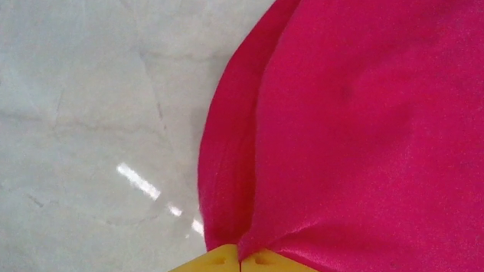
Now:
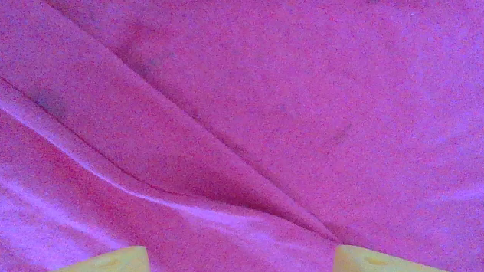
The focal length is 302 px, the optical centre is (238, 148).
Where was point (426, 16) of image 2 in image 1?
out of view
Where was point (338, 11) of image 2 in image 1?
out of view
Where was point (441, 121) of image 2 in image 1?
out of view
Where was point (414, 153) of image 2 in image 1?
out of view
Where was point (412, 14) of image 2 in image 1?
out of view
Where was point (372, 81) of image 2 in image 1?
out of view
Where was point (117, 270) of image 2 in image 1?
on the gripper
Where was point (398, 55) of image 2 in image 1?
out of view
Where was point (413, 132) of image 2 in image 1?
out of view
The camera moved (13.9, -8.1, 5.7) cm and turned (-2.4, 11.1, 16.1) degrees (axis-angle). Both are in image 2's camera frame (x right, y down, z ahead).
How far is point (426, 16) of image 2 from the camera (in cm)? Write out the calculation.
In image 1: out of view, so can't triangulate
Depth by eye ≈ 17.8 cm
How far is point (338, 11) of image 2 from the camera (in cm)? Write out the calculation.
In image 1: out of view, so can't triangulate
Depth by eye ≈ 16.2 cm
